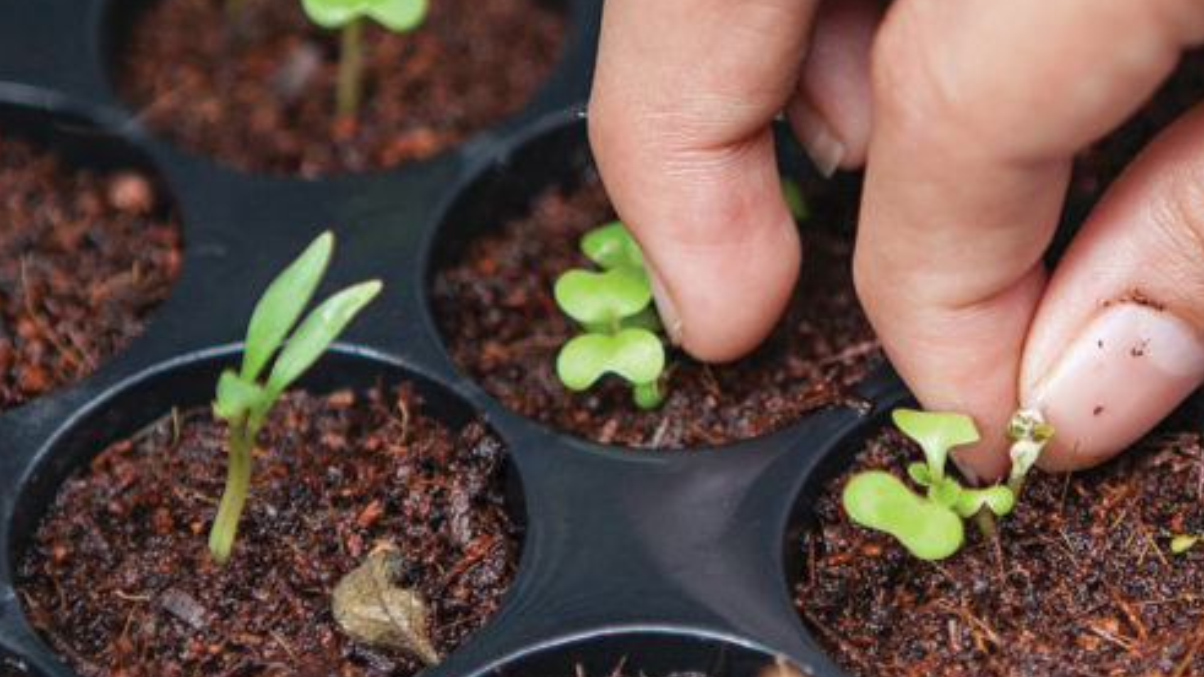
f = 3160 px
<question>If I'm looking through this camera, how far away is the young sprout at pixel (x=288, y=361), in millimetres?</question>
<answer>Depth: 256 millimetres.</answer>
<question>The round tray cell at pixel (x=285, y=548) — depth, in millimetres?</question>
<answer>Estimated at 272 millimetres.</answer>
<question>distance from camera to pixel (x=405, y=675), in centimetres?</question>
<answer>Around 26.3 centimetres.</answer>
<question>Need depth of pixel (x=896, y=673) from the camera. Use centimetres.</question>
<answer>Roughly 26.3 centimetres from the viewpoint.</answer>
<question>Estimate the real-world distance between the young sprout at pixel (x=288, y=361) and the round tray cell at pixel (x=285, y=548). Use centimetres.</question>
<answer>roughly 2.3 centimetres</answer>
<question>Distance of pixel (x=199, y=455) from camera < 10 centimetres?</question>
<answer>Nope</answer>
